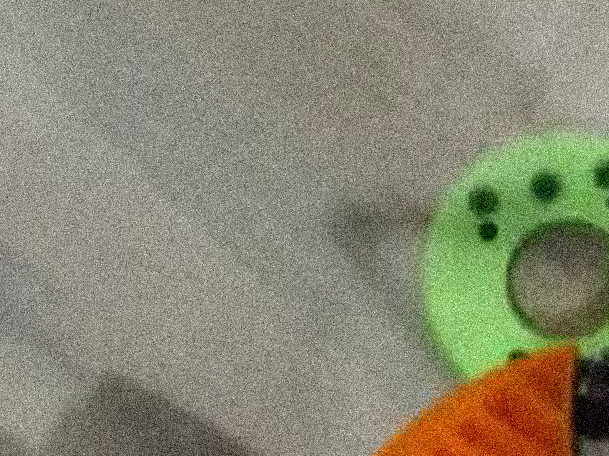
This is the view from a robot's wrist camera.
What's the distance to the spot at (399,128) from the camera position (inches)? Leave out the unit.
14.1
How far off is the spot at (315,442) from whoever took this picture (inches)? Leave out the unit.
14.7
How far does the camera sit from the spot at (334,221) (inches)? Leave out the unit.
14.4
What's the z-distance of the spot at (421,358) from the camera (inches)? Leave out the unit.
14.3
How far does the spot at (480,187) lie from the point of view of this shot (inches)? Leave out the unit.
13.2
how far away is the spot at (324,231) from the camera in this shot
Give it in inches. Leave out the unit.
14.4
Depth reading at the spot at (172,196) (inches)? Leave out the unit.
14.8
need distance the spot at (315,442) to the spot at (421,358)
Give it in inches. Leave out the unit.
1.8
